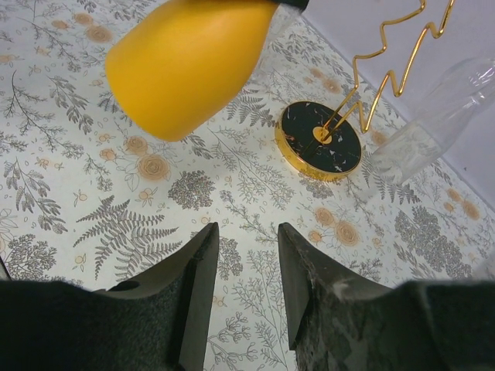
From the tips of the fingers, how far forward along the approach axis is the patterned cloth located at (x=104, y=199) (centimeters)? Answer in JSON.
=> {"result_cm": 13.6}
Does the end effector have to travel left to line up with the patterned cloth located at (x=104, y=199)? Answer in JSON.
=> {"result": true}
